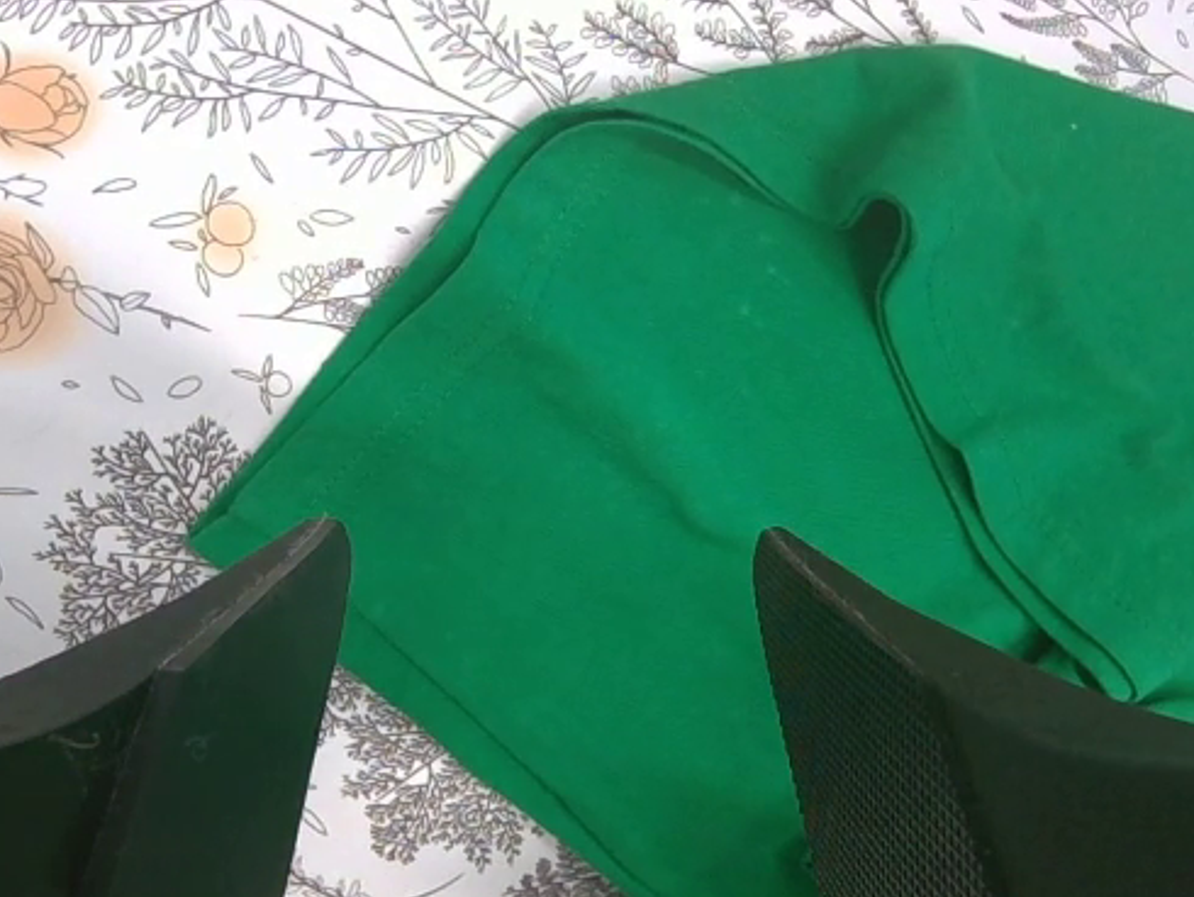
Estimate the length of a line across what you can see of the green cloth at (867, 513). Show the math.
Real size ≈ 26.8 cm
Opposite edges: (589, 858), (1190, 115)
Apparent size = √((1190 − 589)² + (858 − 115)²) = 956 px
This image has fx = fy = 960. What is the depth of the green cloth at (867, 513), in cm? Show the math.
Distance = focal length × real size / apparent size = 960 × 26.8 / 956 = 26.9 cm
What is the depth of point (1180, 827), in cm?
4.8
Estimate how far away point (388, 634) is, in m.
0.228
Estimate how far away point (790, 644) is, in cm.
12.5
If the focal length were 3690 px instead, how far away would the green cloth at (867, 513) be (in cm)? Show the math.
Distance = focal length × real size / apparent size = 3690 × 26.8 / 956 = 103.4 cm
